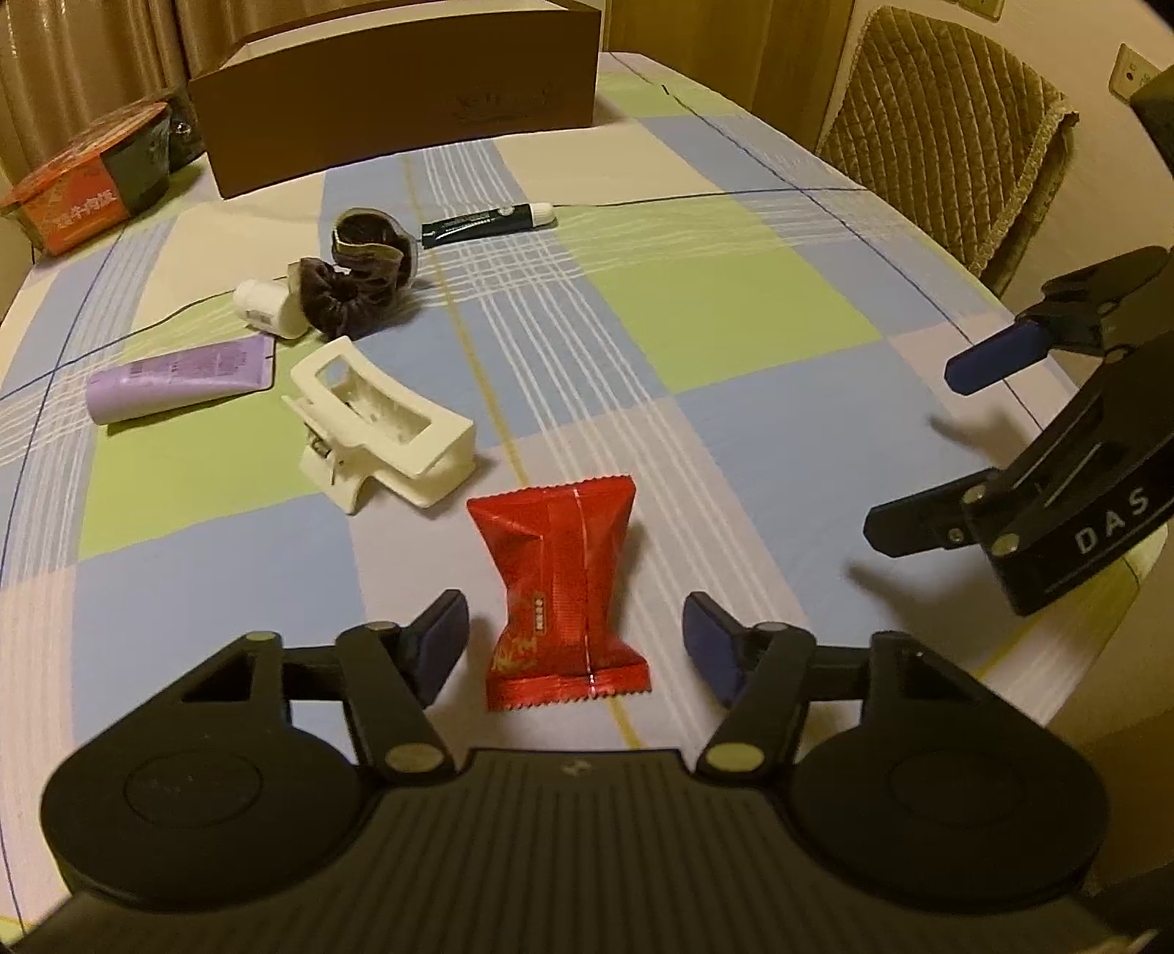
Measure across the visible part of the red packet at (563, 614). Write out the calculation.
Actual span ≈ 6.8 cm
Edge pixels: (550, 486), (573, 701)
Span in the image = √((573 − 550)² + (701 − 486)²) = 216 px
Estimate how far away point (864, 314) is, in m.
0.286
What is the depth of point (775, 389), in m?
0.245
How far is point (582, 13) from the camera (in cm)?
33.2
